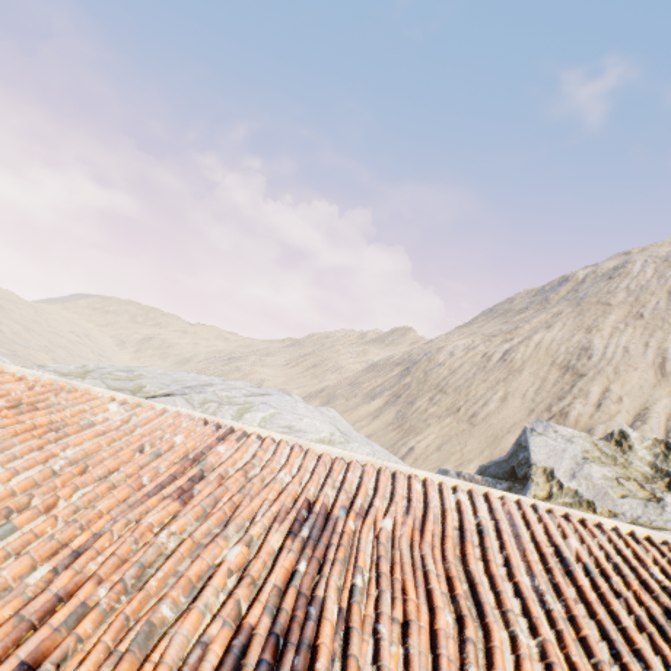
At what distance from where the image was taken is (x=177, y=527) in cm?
370

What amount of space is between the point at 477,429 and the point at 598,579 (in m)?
36.8

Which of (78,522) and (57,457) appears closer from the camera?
(78,522)

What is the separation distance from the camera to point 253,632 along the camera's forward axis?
113 inches

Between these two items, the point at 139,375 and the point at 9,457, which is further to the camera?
the point at 139,375

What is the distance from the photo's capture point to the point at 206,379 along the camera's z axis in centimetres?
2099

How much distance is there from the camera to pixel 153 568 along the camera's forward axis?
3.26 metres

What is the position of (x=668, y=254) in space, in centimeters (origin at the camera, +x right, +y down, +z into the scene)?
(4466, -1069, 6183)

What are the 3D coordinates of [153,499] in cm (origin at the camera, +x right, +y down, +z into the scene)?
(-154, 141, 401)

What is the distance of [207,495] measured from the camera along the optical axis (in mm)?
4284

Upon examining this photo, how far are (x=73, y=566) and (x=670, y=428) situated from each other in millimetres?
37661

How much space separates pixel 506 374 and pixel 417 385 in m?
10.4

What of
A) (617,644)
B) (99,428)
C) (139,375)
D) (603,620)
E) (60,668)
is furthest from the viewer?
(139,375)

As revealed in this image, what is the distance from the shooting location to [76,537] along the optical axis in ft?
11.2

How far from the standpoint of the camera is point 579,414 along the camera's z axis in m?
35.8

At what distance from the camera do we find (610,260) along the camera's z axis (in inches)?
2979

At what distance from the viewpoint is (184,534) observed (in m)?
3.71

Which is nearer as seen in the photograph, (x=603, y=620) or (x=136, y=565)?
(x=136, y=565)

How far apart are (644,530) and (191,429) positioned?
549 centimetres

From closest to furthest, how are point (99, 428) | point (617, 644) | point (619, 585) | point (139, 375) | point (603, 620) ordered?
1. point (617, 644)
2. point (603, 620)
3. point (619, 585)
4. point (99, 428)
5. point (139, 375)

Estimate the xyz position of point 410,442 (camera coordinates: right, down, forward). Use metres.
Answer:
(6.49, 9.30, 40.05)

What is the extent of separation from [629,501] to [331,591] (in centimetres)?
1157

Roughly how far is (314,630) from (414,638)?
26.1 inches
